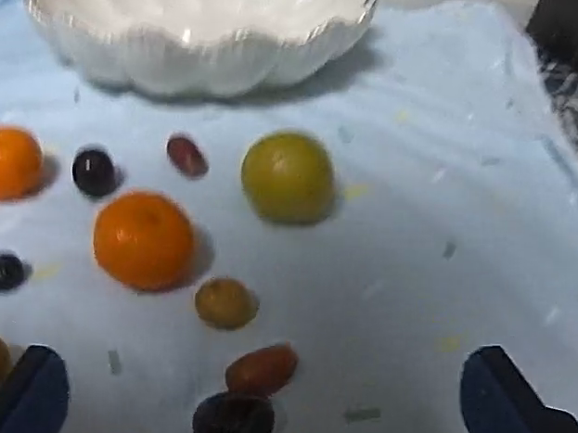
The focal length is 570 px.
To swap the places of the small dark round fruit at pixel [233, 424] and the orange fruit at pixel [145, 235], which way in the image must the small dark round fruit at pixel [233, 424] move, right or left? left
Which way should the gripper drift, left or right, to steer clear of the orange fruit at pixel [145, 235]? right
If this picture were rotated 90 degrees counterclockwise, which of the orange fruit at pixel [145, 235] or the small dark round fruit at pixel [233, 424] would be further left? the orange fruit
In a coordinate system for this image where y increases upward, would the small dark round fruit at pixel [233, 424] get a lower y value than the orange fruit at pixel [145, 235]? yes
